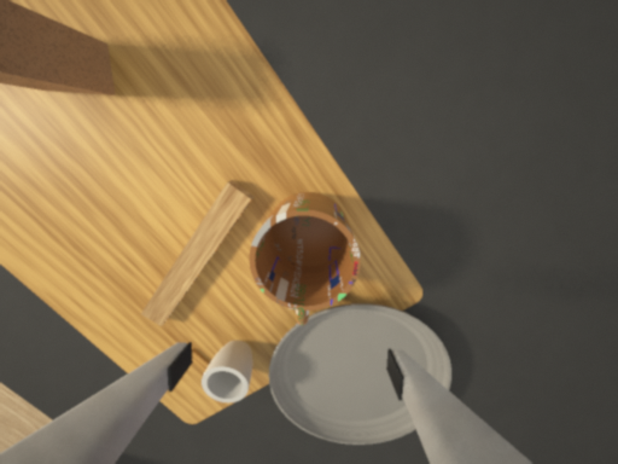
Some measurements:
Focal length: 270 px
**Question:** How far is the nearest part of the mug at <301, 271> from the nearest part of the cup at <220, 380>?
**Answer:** 81 mm.

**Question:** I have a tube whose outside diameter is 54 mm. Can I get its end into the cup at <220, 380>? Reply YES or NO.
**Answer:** NO.

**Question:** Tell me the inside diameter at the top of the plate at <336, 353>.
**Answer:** 184 mm.

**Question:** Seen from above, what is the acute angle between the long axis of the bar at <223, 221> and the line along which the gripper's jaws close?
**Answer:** 53 degrees.

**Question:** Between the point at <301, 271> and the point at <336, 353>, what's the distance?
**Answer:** 109 mm.

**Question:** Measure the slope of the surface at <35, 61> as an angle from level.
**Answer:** 90 degrees.

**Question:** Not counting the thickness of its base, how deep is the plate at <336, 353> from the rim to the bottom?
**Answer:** 15 mm.

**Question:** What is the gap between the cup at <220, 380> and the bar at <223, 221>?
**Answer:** 62 mm.

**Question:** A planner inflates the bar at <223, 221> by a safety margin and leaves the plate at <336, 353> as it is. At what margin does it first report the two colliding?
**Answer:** 103 mm.

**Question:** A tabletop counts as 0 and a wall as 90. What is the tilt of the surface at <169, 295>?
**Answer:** 0 degrees.

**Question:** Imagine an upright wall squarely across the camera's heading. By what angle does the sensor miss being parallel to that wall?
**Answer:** 71 degrees.

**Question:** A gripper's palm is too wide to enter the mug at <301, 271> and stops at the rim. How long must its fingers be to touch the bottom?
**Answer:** 64 mm.

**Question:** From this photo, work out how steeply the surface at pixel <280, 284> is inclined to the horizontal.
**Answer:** 89 degrees.

